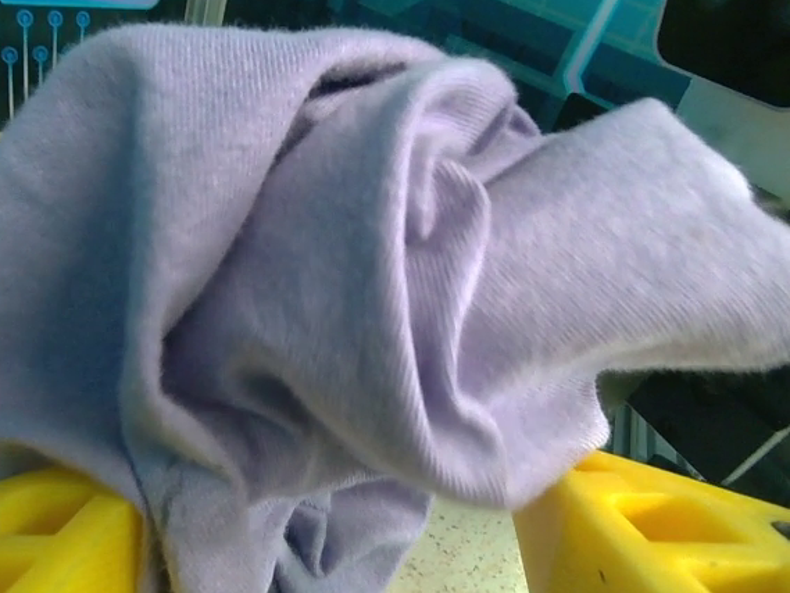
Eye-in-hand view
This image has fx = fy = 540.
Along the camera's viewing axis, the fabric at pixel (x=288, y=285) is 2.6 inches out.
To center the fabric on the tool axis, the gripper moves 0.3 inches left and 1.6 inches up.
